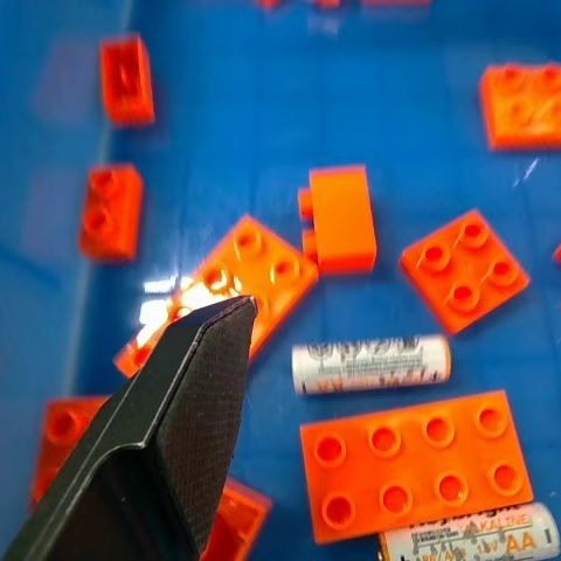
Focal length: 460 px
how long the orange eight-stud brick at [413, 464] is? 60 millimeters or so.
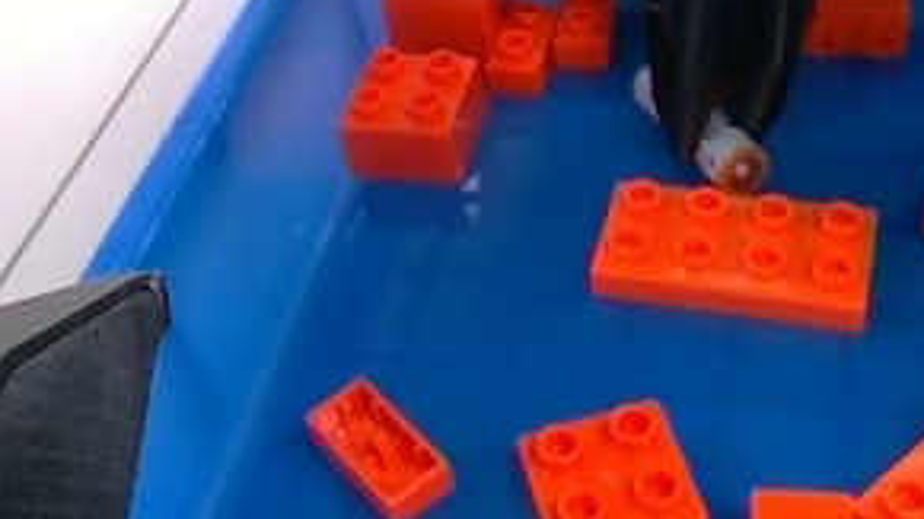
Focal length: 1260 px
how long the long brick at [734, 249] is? 60 millimeters or so.
